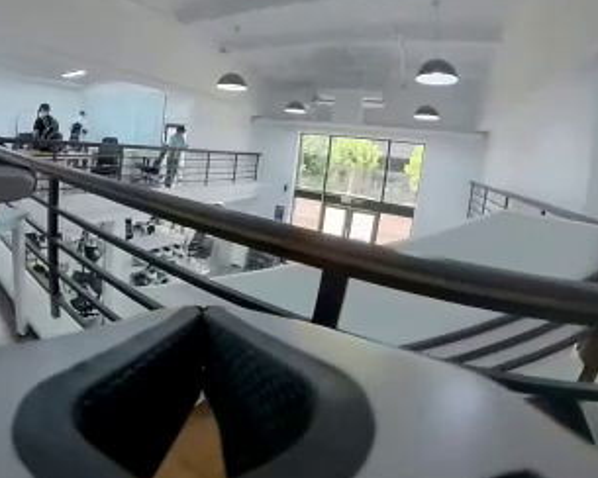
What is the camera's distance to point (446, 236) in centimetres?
199.5

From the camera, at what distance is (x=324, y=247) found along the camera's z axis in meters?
0.69

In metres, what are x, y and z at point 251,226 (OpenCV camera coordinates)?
(-0.115, -0.029, 0.742)

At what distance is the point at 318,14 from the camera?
4110 mm

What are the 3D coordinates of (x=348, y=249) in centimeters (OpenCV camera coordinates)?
(10.5, 2.4, 67.4)

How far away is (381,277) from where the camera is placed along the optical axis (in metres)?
0.66

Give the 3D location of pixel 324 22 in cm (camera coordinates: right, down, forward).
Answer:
(65.4, -364.5, 436.4)

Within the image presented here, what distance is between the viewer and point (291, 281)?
8.161 ft

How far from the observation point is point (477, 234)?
6.310 ft

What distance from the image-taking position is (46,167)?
3.611 feet

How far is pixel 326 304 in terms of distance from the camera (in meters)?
0.72

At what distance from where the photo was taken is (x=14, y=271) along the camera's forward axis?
1.10m
